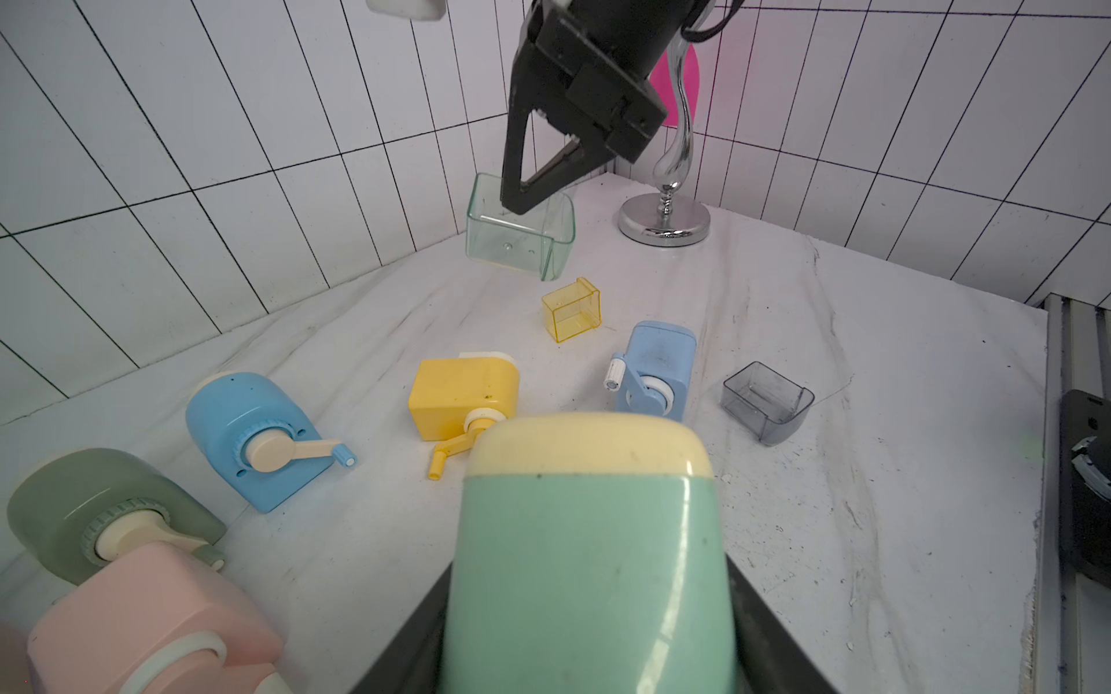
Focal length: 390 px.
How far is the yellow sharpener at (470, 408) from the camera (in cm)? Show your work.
Actual span: about 8.5 cm
Opposite edges: (416, 424), (518, 395)
Span in pixels = sqrt((518 - 416)^2 + (424 - 395)^2) = 106 px
Depth = focal length * actual span / span in pixels = 390 * 8.5 / 106 = 31.3 cm
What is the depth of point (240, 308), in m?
0.48
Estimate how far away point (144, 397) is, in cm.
36.8
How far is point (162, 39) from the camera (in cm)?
35.9
